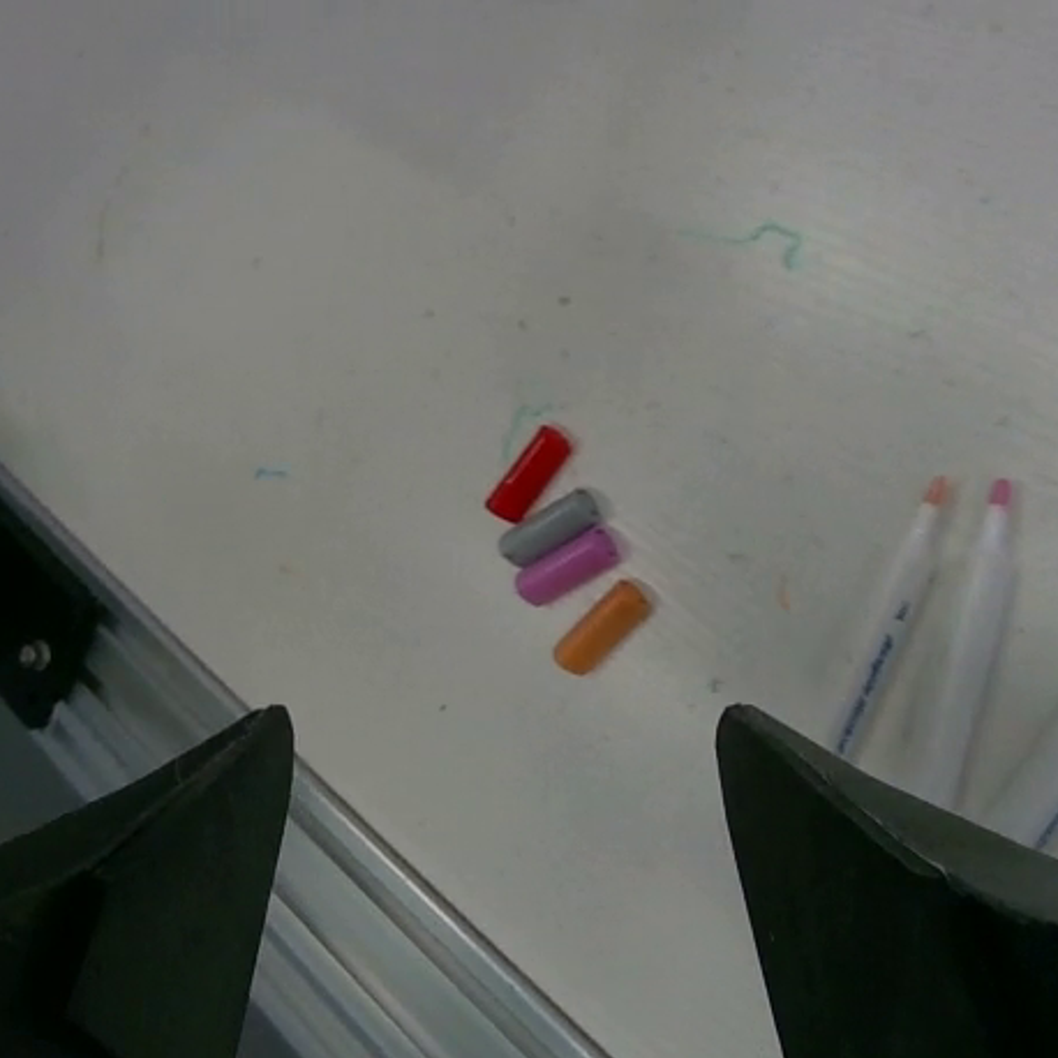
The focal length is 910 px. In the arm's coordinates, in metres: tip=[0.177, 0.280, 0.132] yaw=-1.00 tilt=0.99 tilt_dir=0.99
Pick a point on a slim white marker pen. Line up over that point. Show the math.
Slim white marker pen: at (943, 728)
Going straight down, the gripper lands at: (740, 631)
Error right in the picture ≈ 0.051 m
Error up in the picture ≈ -0.022 m
Picture right, in the arm's axes = (cos(yaw), sin(yaw)) = (cos(-1.00), sin(-1.00)) = (0.540, -0.841)
Picture up, in the arm's axes = (-sin(yaw), cos(yaw)) = (0.841, 0.540)
Move = error right · picture right + error up · picture up = 0.051 · (0.540, -0.841) + (-0.022) · (0.841, 0.540) = (0.009, -0.055) m
Goal = tip + move = (0.177, 0.280) + (0.009, -0.055) = (0.186, 0.225) m
Length of the move = √(0.009² + (-0.055)²) = 0.056 m
Lined up before the move (within 0.02 m)? 0.056 ≥ 0.02, so no
